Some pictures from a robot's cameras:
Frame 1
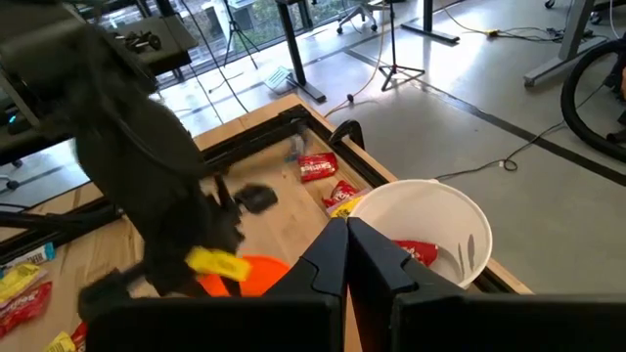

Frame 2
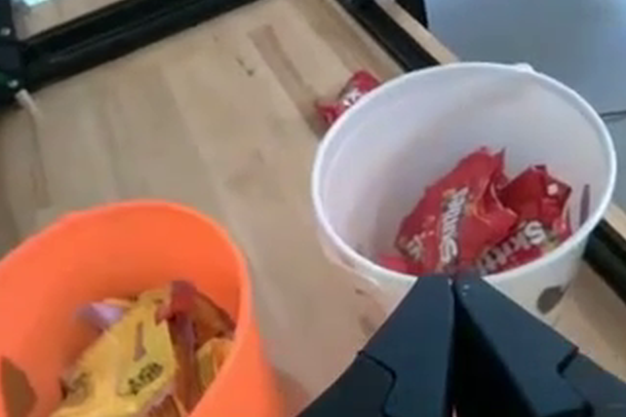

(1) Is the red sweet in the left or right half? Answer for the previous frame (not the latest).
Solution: left
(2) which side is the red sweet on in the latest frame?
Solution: right
